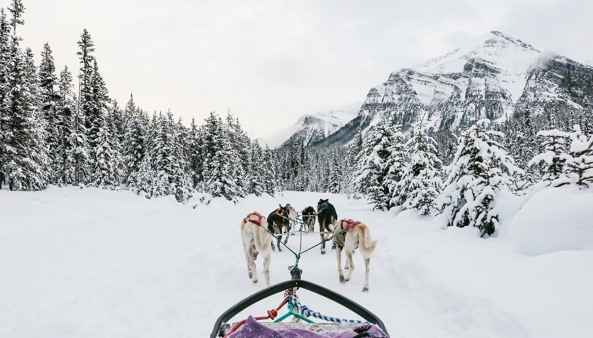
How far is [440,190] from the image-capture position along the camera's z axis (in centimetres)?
1245

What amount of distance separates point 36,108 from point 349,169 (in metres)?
38.3

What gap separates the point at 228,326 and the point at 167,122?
30.2m

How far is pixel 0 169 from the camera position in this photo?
18121 millimetres

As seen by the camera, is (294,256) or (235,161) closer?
(294,256)

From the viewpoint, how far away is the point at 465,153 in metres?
8.89

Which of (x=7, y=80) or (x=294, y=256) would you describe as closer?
(x=294, y=256)

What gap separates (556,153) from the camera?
22.4ft

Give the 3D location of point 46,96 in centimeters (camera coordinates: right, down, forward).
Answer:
(-2461, -716, 2499)

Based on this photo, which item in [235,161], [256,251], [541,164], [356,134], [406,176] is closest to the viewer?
[256,251]

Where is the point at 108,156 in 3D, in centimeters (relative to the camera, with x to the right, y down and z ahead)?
(-1854, -126, 2503)

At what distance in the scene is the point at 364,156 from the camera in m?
18.7

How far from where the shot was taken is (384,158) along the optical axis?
1798cm

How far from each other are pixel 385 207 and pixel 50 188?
27.0 m

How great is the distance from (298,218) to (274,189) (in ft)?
124

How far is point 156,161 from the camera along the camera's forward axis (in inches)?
1052

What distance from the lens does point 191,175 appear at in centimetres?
3736

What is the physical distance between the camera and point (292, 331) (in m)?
1.47

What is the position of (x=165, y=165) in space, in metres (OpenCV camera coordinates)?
(-13.63, -0.33, 26.47)

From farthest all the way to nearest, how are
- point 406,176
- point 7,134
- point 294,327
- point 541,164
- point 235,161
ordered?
point 235,161 → point 7,134 → point 406,176 → point 541,164 → point 294,327

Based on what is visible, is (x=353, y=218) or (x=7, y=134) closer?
(x=353, y=218)

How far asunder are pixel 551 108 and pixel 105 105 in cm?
8654

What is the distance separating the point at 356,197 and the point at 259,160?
2349 cm
